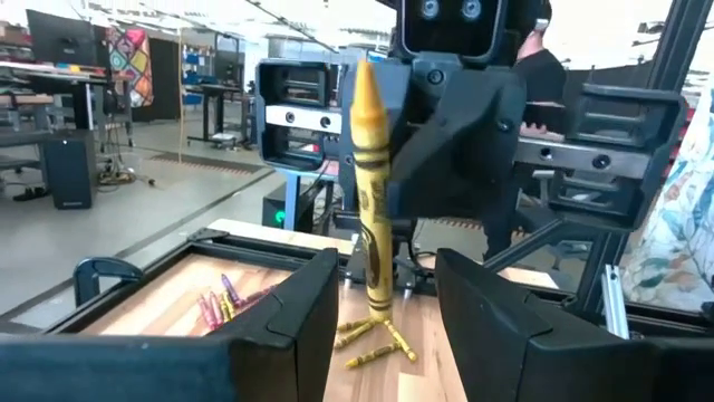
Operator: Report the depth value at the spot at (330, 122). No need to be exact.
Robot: 18 cm
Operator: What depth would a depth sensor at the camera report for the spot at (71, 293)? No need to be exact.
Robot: 190 cm
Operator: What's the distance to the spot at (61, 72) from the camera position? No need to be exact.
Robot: 333 cm
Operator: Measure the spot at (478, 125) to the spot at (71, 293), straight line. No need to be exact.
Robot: 242 cm
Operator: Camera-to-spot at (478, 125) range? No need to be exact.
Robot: 13 cm
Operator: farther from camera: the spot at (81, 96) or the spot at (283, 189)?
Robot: the spot at (81, 96)
